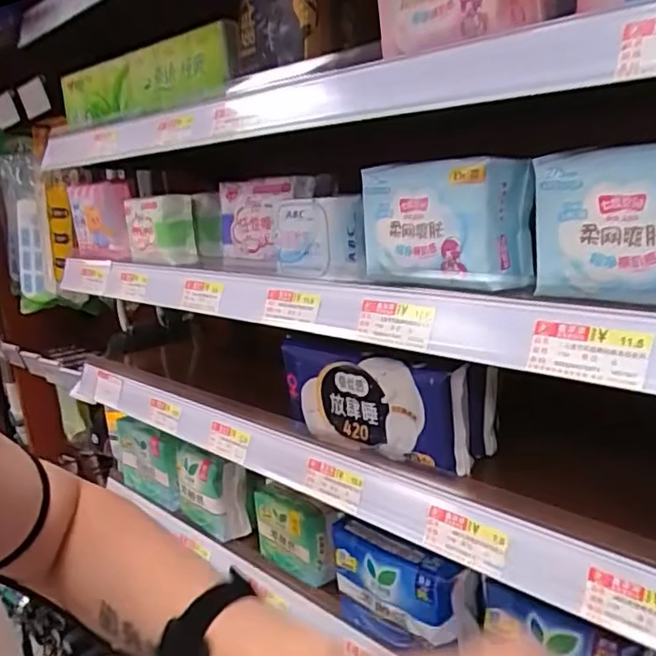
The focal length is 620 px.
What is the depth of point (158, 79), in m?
0.664
